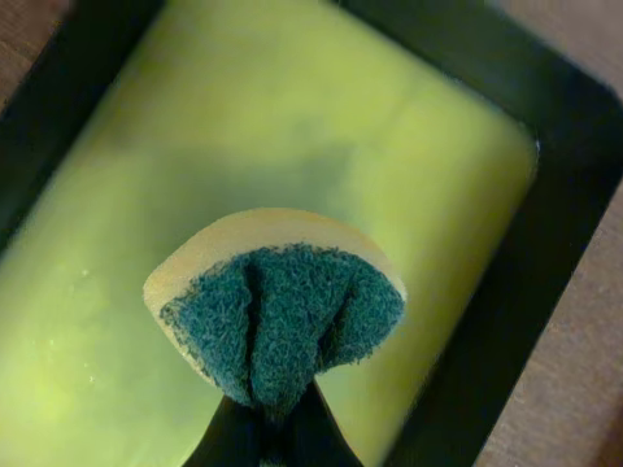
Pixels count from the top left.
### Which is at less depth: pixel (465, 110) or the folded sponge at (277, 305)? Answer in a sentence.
Between pixel (465, 110) and the folded sponge at (277, 305), the one that comes first in depth is the folded sponge at (277, 305).

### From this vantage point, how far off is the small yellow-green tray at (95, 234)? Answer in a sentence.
Looking through the camera, the small yellow-green tray at (95, 234) is about 16.1 cm away.

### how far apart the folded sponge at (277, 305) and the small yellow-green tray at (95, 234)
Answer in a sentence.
distance from the folded sponge at (277, 305) to the small yellow-green tray at (95, 234) is roughly 11.8 cm

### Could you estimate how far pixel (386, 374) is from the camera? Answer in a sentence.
Looking through the camera, pixel (386, 374) is about 18.1 cm away.

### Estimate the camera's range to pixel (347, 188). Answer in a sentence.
The z-distance from the camera to pixel (347, 188) is 18.0 cm.

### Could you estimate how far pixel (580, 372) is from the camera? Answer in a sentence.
In camera coordinates, pixel (580, 372) has a depth of 20.2 cm.

